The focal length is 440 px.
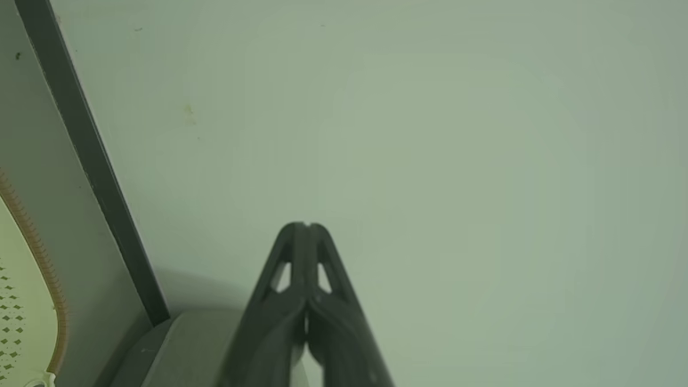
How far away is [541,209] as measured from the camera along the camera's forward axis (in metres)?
0.688

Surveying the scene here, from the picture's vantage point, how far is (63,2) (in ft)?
1.840

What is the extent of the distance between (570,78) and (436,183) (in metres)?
0.221

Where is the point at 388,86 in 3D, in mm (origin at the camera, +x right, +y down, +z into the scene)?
(62, -148, 621)

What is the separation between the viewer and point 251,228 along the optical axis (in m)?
0.728

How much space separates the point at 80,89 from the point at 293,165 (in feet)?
1.116

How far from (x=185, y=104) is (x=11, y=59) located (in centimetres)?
25.6

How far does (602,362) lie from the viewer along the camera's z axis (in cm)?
75.0

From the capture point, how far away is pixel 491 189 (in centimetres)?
67.9

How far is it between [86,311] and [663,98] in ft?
2.986

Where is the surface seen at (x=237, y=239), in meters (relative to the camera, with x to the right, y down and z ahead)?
(-0.184, 0.081, 0.738)

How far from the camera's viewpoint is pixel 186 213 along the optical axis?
2.346ft

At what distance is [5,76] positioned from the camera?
562 mm

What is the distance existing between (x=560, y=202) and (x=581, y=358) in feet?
0.957

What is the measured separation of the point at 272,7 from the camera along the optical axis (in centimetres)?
57.3

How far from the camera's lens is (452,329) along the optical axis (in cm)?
78.1

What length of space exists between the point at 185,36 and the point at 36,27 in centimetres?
22.0

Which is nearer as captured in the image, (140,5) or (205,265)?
(140,5)

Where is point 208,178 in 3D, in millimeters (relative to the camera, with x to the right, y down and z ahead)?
(-217, -25, 685)

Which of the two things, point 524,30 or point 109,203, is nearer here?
point 524,30
